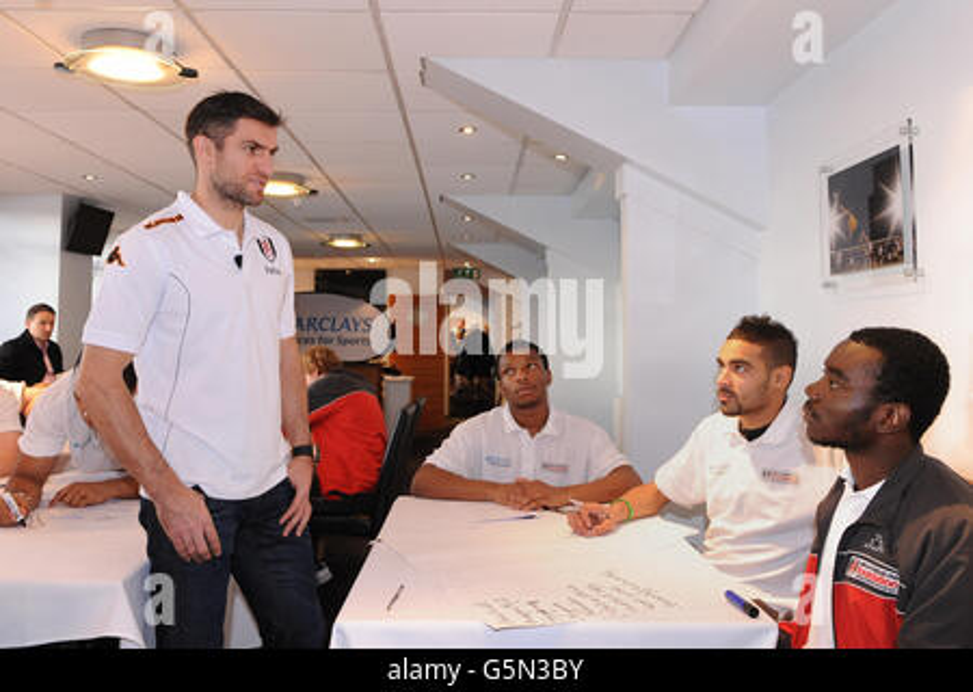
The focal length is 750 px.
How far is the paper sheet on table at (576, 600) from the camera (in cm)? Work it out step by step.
Edges: (478, 609), (663, 592)
Real size parallel to the image plane: about 33.1 cm
Size in pixels = sqrt((663 - 478)^2 + (609 - 592)^2) = 186 px
Depth = focal length * real size / size in pixels = 750 * 33.1 / 186 = 133.5 cm
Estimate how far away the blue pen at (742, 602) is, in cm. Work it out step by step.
Edges: (724, 592), (759, 615)
Real size parallel to the image plane: about 7.3 cm
Size in pixels = sqrt((759 - 724)^2 + (615 - 592)^2) = 42 px
Depth = focal length * real size / size in pixels = 750 * 7.3 / 42 = 130.4 cm
